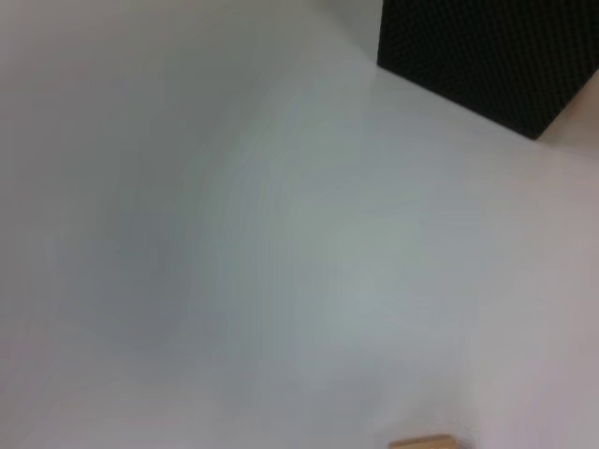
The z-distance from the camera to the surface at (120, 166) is 23.1 cm.
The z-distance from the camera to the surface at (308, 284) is 21.6 cm.
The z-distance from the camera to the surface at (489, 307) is 20.9 cm.
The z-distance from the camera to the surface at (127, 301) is 22.0 cm.
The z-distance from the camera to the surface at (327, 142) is 22.7 cm.
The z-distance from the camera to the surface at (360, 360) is 20.8 cm.
